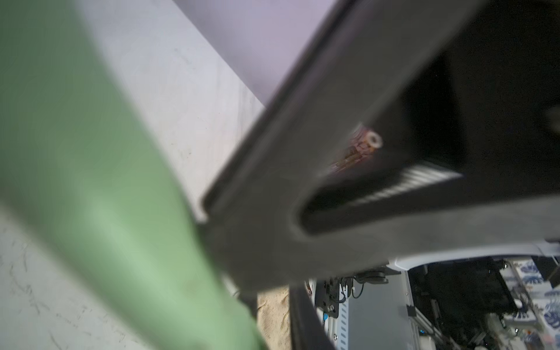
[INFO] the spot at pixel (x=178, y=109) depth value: 32.7 cm
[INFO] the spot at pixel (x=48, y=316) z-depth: 16.7 cm
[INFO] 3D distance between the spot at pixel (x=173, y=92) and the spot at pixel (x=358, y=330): 62.8 cm
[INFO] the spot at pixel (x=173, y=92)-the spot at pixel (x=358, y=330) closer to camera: the spot at pixel (x=173, y=92)
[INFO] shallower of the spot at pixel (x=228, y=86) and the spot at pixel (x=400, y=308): the spot at pixel (x=228, y=86)
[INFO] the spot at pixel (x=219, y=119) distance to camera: 38.6 cm
